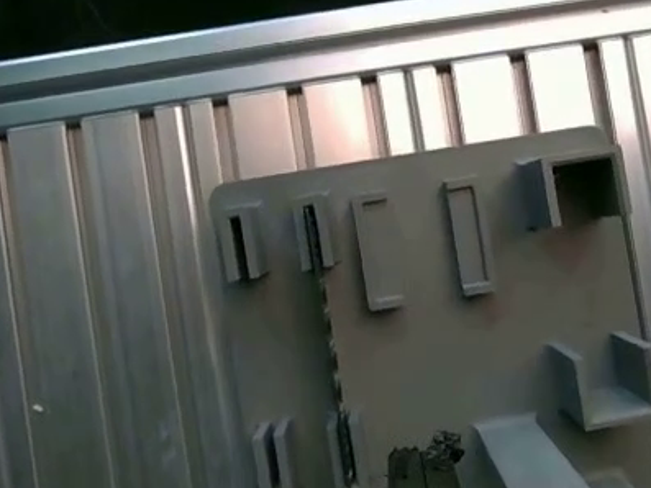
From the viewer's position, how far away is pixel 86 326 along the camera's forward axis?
35.2cm

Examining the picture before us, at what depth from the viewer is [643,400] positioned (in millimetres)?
301

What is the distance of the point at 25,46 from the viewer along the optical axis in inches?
46.13

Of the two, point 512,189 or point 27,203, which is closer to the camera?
point 512,189

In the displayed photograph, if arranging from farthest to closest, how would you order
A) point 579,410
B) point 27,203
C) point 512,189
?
point 27,203 → point 512,189 → point 579,410

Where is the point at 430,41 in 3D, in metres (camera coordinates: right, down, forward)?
(0.056, -0.107, 0.334)

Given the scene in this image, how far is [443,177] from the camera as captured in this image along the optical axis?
33.1cm

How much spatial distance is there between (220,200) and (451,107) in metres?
0.131

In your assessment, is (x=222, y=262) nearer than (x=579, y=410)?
No

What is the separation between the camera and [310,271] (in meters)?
0.323

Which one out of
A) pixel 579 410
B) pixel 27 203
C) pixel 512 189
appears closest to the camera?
pixel 579 410

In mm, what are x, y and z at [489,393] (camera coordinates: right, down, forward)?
(84, 76, 333)

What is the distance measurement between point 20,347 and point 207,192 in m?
0.127

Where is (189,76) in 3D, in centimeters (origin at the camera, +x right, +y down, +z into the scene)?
(-7.2, -8.9, 34.3)

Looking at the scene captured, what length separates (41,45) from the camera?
1169 mm

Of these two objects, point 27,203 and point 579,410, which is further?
point 27,203

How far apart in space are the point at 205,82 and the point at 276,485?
8.14 inches

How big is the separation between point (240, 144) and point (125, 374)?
0.134 meters

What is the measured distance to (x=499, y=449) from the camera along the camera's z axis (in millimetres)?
301

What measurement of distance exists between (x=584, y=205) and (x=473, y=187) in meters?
0.062

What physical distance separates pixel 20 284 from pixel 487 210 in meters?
0.248

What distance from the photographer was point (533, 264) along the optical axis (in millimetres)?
330

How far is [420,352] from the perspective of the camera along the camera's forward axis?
1.099 feet
